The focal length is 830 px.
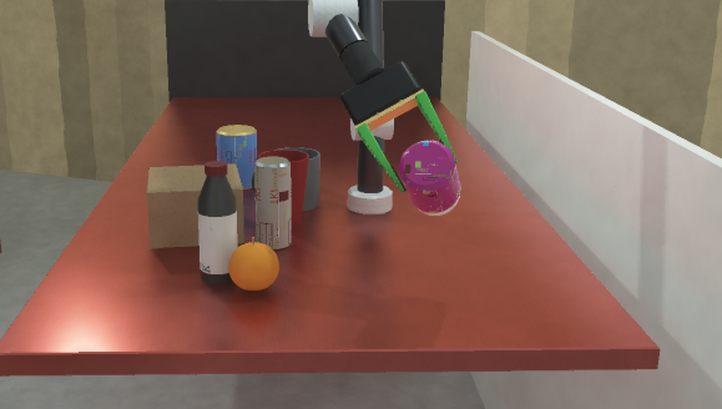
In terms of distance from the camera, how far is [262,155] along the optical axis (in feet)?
4.42

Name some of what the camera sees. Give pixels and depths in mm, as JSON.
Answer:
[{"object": "can", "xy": [273, 202], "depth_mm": 1211}, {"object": "bottle", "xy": [216, 225], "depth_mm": 1090}, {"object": "jar", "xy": [430, 177], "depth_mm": 995}]

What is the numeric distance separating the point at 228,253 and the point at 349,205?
351 millimetres

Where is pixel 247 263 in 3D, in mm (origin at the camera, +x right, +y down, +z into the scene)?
(-146, 76, 1068)

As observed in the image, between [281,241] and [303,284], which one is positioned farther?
[281,241]

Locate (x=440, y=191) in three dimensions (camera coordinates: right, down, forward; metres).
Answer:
(0.095, -0.016, 1.005)

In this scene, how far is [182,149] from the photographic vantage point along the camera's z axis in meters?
1.80

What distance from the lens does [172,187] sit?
1.23 m

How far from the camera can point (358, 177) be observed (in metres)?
1.41

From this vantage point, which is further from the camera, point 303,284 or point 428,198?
point 303,284

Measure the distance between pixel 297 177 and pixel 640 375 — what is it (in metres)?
0.60

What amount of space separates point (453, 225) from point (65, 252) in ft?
2.00

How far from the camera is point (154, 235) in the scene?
122.9cm

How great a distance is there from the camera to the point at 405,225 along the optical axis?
1362 millimetres

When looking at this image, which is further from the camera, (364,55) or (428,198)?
(364,55)

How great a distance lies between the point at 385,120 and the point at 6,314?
207.0 centimetres

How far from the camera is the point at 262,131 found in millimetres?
1971

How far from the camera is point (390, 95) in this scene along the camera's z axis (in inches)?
42.76
